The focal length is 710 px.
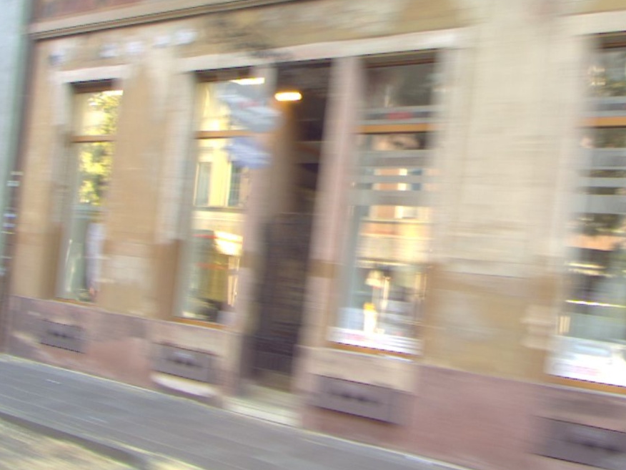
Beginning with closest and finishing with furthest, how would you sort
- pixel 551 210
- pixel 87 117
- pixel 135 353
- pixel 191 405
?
pixel 551 210 < pixel 191 405 < pixel 135 353 < pixel 87 117

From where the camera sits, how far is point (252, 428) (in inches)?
287

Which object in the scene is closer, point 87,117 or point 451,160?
point 451,160

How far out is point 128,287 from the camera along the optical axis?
935 cm

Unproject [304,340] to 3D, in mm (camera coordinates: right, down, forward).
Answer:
(-96, 1274, 8909)

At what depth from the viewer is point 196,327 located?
8549mm

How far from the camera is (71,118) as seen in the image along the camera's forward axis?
10755 millimetres

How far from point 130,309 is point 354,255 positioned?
323 centimetres

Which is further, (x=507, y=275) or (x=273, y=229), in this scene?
(x=273, y=229)

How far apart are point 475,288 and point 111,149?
7.64 m

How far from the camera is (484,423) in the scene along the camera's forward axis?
6.05 metres

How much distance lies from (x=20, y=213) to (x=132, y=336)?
313 centimetres

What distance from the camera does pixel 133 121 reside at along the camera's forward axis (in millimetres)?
9748

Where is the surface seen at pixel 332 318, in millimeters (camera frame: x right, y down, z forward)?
(214, 849, 7427)

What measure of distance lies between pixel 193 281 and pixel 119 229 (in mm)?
1179

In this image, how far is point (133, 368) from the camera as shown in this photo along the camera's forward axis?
9.06m

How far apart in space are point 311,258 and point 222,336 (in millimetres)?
1902

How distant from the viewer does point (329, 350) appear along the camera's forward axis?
7.32 m

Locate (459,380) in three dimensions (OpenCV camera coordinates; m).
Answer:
(1.33, 1.28, 6.27)

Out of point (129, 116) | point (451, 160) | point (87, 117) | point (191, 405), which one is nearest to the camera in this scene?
point (451, 160)

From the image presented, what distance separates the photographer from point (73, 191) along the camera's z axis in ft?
35.5

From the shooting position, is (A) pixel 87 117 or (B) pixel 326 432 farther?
(A) pixel 87 117

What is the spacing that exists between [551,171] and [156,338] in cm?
515
